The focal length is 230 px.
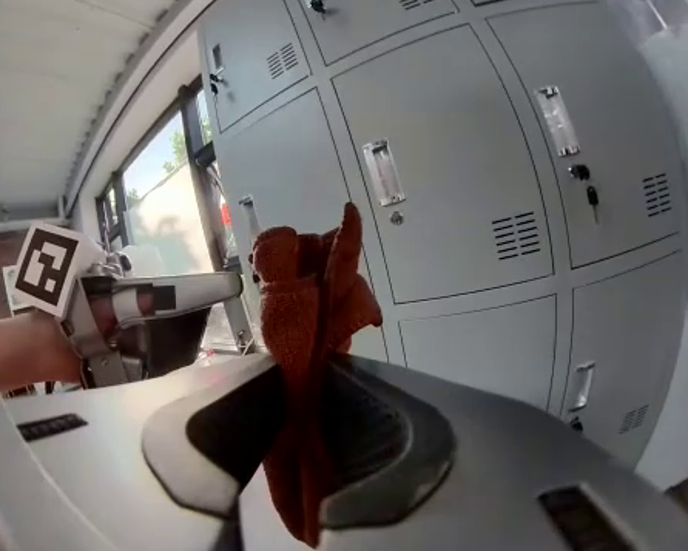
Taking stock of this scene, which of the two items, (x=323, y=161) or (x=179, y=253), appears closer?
(x=323, y=161)

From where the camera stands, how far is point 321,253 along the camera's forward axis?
4.29 inches

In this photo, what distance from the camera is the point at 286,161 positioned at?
0.406 m

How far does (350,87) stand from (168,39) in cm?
177.5

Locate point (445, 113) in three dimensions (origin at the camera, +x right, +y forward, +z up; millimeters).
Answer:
(168, 304, 244)

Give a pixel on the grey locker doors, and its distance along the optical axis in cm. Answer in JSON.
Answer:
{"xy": [457, 198], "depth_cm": 33.8}

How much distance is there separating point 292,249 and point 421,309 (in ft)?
1.128

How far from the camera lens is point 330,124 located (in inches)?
14.21

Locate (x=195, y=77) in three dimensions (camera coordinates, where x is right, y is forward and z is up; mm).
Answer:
(-1147, 1197, 1552)

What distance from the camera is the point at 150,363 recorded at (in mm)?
174

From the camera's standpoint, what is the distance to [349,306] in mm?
112

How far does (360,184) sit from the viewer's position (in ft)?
1.240

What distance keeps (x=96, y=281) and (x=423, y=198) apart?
1.348 feet

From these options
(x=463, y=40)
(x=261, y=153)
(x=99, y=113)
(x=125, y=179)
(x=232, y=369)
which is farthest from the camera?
(x=125, y=179)

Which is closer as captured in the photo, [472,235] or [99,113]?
[472,235]

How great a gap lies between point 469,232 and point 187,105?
6.893 feet

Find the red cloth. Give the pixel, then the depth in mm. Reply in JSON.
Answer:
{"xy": [310, 290], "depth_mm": 101}

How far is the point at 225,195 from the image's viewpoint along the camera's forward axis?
1.554ft

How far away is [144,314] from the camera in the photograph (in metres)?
0.142
